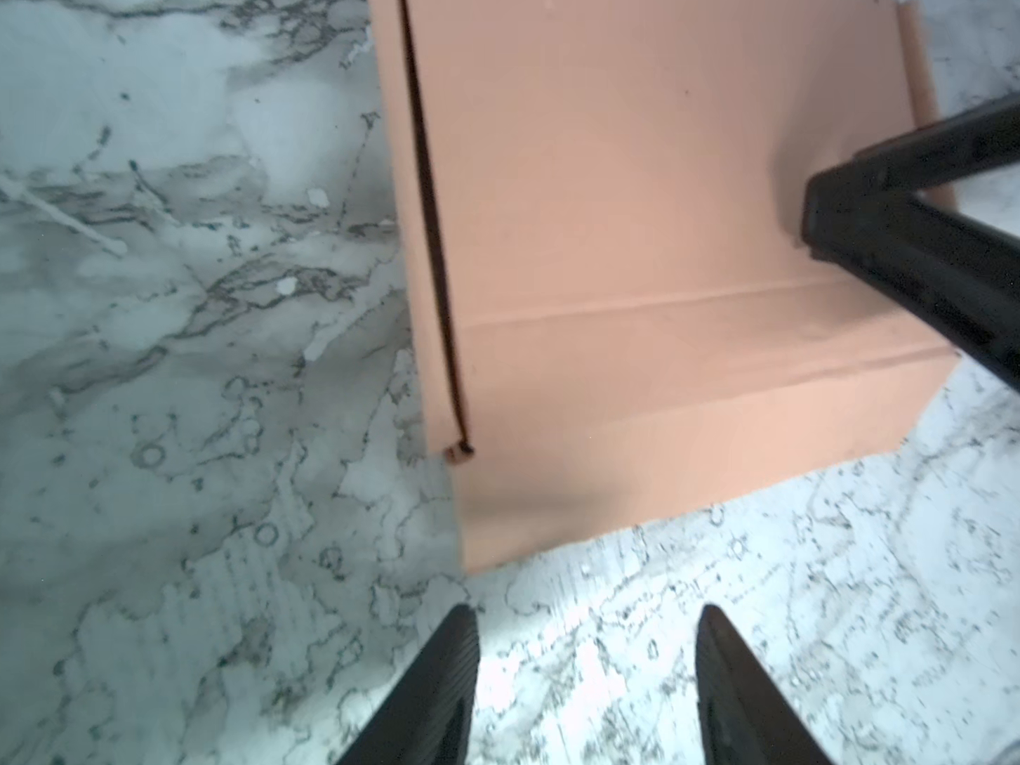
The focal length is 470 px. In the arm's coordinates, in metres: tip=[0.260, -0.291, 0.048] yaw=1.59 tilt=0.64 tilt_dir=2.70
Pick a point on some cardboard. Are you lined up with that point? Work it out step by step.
Cardboard: at (621, 109)
Where the gripper would land if it went straight down: (534, 567)
Offset right in the picture ≈ 0.007 m
Offset up in the picture ≈ 0.100 m
Picture right, in the arm's axes = (cos(yaw), sin(yaw)) = (cos(1.59), sin(1.59)) = (-0.019, 1.000)
Picture up, in the arm's axes = (-sin(yaw), cos(yaw)) = (-1.000, -0.019)
Move = offset right × picture right + offset up × picture up = 0.007 × (-0.019, 1.000) + 0.100 × (-1.000, -0.019) = (-0.100, 0.005) m
Goal = tip + move = (0.260, -0.291) + (-0.100, 0.005) = (0.160, -0.286) m
Distance to move = √((-0.100)² + 0.005²) = 0.100 m
Lined up (within 0.02 m)? 0.100 ≥ 0.02, so no
